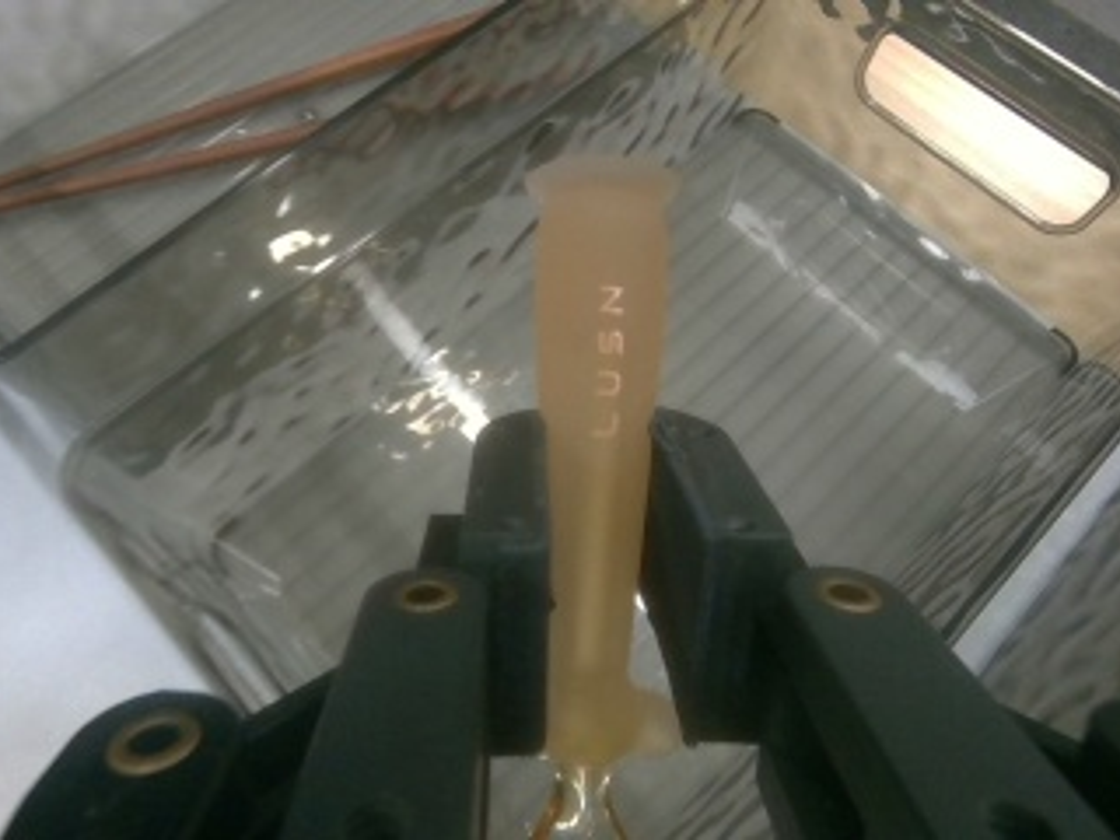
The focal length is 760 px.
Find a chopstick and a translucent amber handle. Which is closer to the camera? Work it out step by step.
Chopstick: at (117, 141), depth: about 28.7 cm
Translucent amber handle: at (603, 197), depth: about 8.4 cm
Compare the depths: 8.4 < 28.7
Answer: translucent amber handle
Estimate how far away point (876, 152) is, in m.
0.269
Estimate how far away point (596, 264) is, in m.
0.082
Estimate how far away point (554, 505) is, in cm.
8.6
